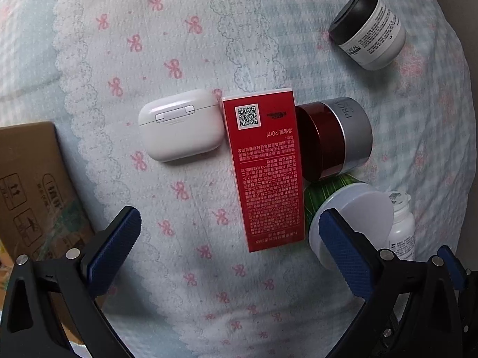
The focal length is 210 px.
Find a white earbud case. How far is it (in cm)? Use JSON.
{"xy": [181, 129], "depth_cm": 16.8}
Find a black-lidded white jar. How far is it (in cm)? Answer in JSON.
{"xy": [367, 29], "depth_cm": 13.1}
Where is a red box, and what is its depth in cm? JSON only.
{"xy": [265, 169], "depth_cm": 15.7}
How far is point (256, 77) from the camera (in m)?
0.186
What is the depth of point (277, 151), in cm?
15.5
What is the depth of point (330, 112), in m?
0.154
